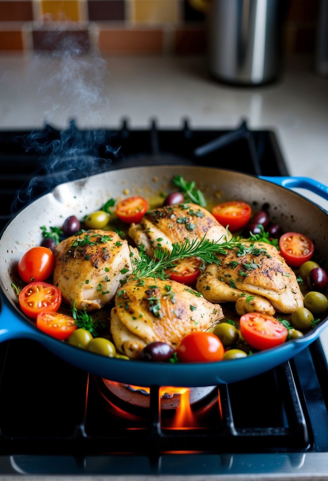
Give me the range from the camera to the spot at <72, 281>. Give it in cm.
66.1cm.
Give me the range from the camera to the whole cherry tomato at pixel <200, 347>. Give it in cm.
57.6cm.
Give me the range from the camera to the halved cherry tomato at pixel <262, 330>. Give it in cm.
59.8cm.
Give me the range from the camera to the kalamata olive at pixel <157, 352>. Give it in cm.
56.9cm.
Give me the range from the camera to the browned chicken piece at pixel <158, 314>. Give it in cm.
60.1cm.
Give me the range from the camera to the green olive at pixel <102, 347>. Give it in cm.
58.9cm.
